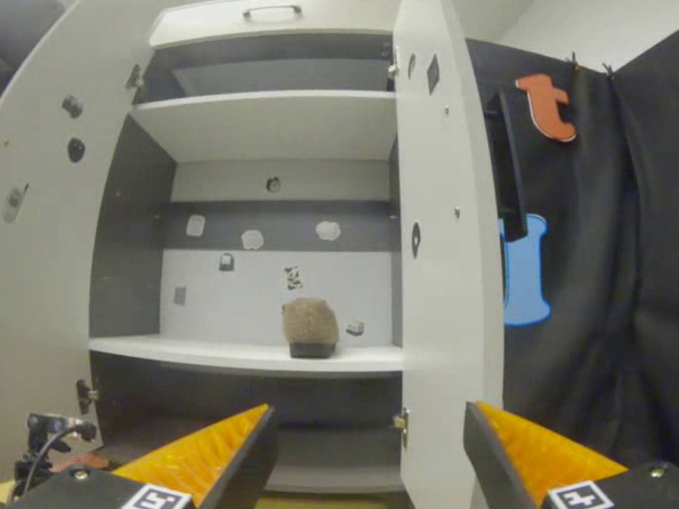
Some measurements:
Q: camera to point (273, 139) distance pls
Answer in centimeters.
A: Point (273, 139) sits about 69.1 cm away.
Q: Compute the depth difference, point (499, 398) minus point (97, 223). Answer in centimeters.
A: Around -29.4 cm, I think.
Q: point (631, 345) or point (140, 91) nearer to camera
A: Looks like point (140, 91).
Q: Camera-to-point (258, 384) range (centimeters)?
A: 72.2 cm from the camera.
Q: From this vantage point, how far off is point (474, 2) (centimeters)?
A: Maybe 153.3 cm.
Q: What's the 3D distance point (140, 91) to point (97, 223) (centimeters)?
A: It's about 28.3 cm.
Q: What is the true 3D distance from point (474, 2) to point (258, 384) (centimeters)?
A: About 232.1 cm apart.
